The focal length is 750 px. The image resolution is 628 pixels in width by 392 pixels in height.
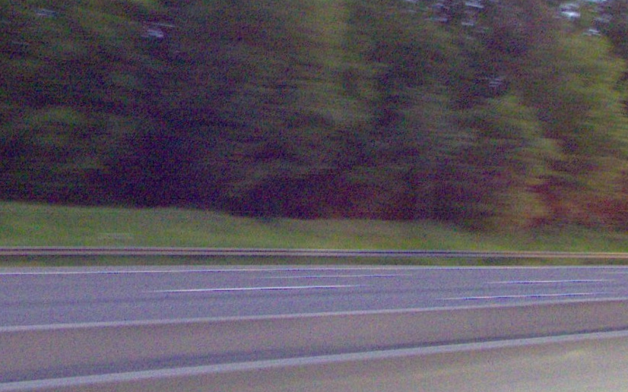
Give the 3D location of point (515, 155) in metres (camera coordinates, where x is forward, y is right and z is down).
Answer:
(50.28, 12.58, -2.43)

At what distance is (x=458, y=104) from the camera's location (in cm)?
5631

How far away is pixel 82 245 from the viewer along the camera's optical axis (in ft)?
101

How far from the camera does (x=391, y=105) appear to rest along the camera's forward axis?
176ft

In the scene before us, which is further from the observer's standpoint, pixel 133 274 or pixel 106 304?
pixel 133 274

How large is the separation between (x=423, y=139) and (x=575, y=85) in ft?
59.0

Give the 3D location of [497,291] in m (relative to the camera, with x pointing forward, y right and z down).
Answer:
(21.17, 4.90, 2.52)

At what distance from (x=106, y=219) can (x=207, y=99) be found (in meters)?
11.1

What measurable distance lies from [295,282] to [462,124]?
3371 centimetres

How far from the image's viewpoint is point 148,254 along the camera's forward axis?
29920mm

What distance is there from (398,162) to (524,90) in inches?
513

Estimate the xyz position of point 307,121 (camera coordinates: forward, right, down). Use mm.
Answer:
(43479, -481, -4097)

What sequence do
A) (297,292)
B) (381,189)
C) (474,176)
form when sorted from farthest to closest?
1. (474,176)
2. (381,189)
3. (297,292)

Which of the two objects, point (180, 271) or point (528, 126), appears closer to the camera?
point (180, 271)

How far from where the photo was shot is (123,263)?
2919 cm

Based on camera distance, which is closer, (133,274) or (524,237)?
(133,274)

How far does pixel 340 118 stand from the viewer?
40.6 m

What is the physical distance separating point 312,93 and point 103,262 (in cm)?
1604

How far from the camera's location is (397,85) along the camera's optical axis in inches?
2156

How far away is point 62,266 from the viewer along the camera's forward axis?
2755cm

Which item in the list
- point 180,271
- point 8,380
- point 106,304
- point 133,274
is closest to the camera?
point 8,380

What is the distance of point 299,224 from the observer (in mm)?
43203

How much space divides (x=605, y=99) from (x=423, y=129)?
1597cm
